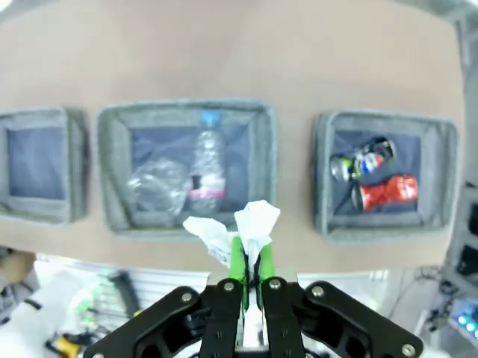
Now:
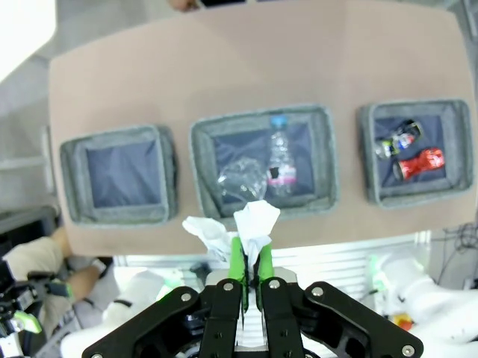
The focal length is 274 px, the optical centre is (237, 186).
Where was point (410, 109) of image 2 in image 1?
[384, 124]
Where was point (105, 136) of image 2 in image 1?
[23, 116]
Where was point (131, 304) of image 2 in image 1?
[40, 307]
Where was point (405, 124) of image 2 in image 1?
[374, 142]
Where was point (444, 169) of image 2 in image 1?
[415, 202]
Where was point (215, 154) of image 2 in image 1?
[131, 149]
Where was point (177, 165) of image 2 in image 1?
[89, 158]
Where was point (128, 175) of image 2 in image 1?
[42, 163]
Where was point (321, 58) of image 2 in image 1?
[279, 47]
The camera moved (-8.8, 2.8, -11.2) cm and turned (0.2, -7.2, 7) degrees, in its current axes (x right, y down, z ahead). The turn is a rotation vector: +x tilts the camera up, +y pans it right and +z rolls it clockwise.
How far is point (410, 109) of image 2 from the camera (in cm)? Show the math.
In image 1: (384, 124)
Lens distortion: too large to triangulate
Depth by eye ≈ 53.4 cm
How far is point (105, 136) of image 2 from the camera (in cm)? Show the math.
In image 1: (23, 116)
Lens distortion: too large to triangulate
Depth by eye ≈ 60.6 cm
